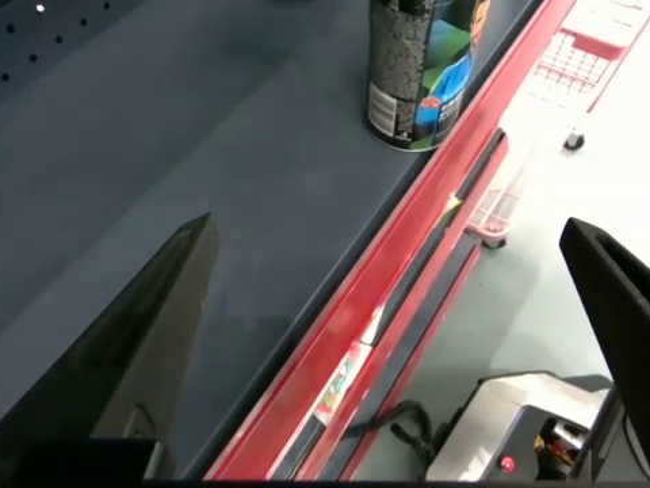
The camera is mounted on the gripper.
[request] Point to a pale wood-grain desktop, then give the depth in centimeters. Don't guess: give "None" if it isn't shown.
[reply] None
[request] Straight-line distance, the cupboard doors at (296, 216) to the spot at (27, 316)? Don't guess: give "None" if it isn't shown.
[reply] None
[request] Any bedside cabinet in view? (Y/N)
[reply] N
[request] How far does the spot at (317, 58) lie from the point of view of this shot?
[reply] roughly 36.1 centimetres
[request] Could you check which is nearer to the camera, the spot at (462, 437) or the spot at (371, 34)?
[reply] the spot at (371, 34)
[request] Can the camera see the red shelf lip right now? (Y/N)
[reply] Y
